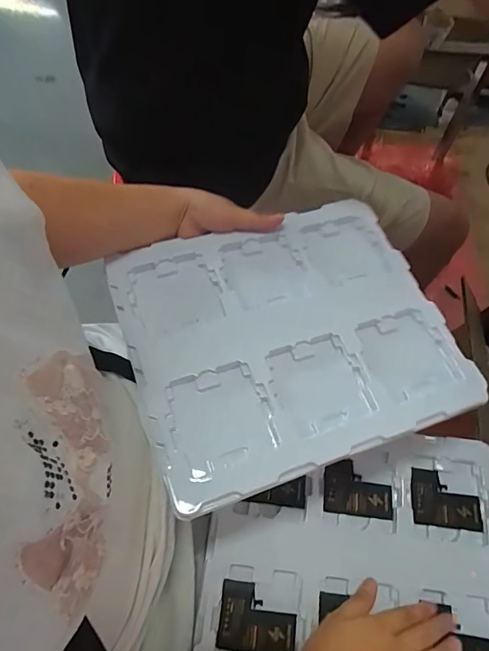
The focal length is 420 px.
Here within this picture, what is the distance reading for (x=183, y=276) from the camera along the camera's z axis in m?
0.45

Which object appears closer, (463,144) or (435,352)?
(435,352)

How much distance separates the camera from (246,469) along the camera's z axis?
349mm

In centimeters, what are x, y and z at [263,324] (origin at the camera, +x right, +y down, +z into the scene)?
(1.9, 0.0, 41.6)

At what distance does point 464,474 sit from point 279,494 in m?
0.22

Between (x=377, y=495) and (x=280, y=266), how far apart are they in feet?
0.92

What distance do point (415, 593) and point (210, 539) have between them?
0.719 ft

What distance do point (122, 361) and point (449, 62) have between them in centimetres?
116.4

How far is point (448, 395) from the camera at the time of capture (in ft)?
1.30

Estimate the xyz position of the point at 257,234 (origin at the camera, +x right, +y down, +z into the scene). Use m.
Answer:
(0.015, -0.101, 0.476)

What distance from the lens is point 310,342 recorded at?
413mm

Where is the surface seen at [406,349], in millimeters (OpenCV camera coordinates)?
(165, 25, 425)

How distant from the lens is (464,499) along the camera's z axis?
45.7cm

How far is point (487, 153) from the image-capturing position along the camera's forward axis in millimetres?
1638

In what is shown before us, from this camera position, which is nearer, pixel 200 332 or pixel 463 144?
pixel 200 332

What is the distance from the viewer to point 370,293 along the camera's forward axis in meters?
0.46

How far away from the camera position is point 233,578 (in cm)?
41.6

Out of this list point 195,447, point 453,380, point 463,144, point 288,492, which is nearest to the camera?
point 195,447

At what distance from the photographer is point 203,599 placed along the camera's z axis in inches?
15.88

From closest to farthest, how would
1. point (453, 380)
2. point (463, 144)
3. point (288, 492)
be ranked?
point (453, 380)
point (288, 492)
point (463, 144)

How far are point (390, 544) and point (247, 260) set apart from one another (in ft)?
1.13

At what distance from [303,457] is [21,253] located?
26.1cm

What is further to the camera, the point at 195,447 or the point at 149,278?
the point at 149,278
